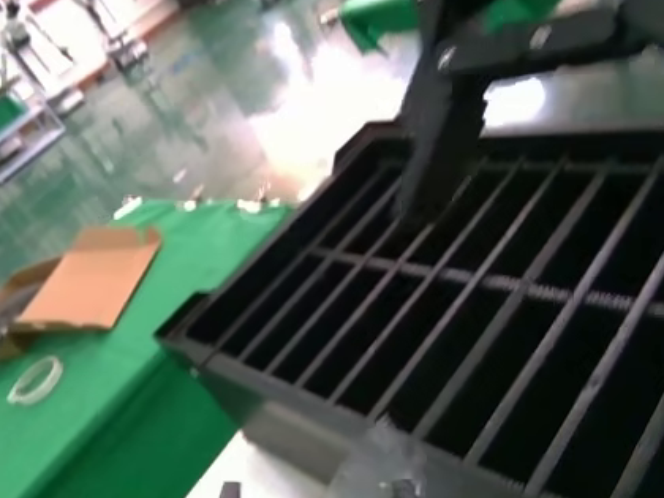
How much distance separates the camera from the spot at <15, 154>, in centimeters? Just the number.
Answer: 611.5
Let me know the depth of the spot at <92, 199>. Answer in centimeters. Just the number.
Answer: 432.4
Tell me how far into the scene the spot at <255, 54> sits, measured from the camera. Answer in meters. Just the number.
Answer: 5.125
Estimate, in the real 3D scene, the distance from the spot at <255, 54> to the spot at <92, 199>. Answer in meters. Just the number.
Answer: 1.825
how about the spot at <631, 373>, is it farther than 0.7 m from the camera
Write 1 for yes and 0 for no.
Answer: 0
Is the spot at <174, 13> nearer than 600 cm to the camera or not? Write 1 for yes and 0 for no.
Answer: 0
